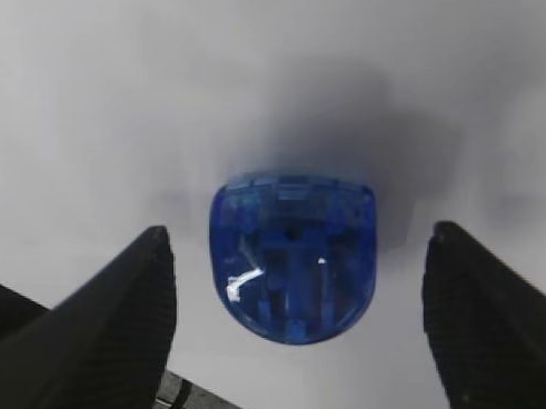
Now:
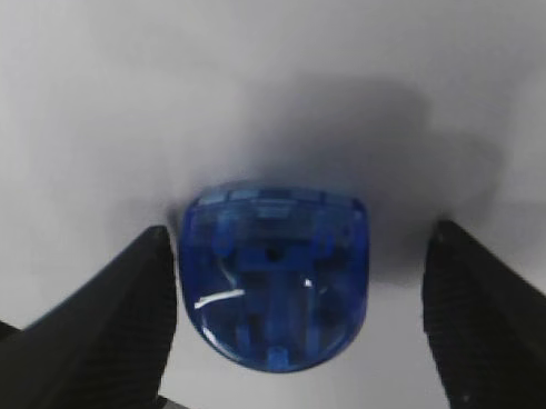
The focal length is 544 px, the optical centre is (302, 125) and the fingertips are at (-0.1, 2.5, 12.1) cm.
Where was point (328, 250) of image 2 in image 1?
[340, 229]
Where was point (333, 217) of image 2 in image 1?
[344, 200]
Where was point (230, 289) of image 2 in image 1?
[254, 266]
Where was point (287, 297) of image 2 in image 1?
[304, 273]
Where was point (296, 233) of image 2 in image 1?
[312, 214]
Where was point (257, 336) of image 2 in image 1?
[277, 310]
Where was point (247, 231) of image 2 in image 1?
[269, 213]
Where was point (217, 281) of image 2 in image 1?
[242, 259]
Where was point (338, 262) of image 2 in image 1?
[349, 241]
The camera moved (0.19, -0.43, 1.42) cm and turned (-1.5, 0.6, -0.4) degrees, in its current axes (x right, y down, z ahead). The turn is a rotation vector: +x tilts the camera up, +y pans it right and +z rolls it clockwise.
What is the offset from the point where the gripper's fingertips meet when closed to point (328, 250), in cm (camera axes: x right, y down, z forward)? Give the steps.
Match in image 1: (340, 229)
Lens distortion: small
Corrected for the turn = (340, 229) rotated by (1.5, -0.6, 0.4) degrees = (333, 214)
Parallax in y = 214 - 250 = -36 px
Pixels from centre = 214 - 125 = 89 px
Depth = (focal length · move down - pixels from centre · move ahead) / parallax = (544 · (-0.43) - 89 · 1.42) / (-36) = (-233.92 - 126.38) / (-36) = -360.3 / (-36) = 10.0 cm
Right of the camera = (x - centre x) · depth / focal length = (328 - 302) · 10.0 / 544 = 0.5 cm
Down from the camera = (y - centre y) · depth / focal length = (250 - 125) · 10.0 / 544 = 2.3 cm
From the fingertips = (right, down, depth) - fingertips = (0.5, 2.3, 10.0) - (-0.1, 2.5, 12.1) = (0.6, -0.2, -2.1) cm
If I closed now, would that point be between the fingertips? maybe
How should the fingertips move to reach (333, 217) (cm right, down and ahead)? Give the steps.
Match in image 1: (344, 200)
Lens distortion: small
Corrected for the turn = (344, 200) rotated by (1.5, -0.6, 0.4) degrees = (338, 186)
Parallax in y = 186 - 217 = -31 px
Pixels from centre = 186 - 125 = 61 px
Depth = (focal length · move down - pixels from centre · move ahead) / parallax = (544 · (-0.43) - 61 · 1.42) / (-31) = (-233.92 - 86.62) / (-31) = -320.54 / (-31) = 10.3 cm
Right of the camera = (x - centre x) · depth / focal length = (333 - 302) · 10.3 / 544 = 0.6 cm
Down from the camera = (y - centre y) · depth / focal length = (217 - 125) · 10.3 / 544 = 1.7 cm
From the fingertips = (right, down, depth) - fingertips = (0.6, 1.7, 10.3) - (-0.1, 2.5, 12.1) = (0.7, -0.8, -1.8) cm
If I closed now, would that point be between the fingertips? maybe
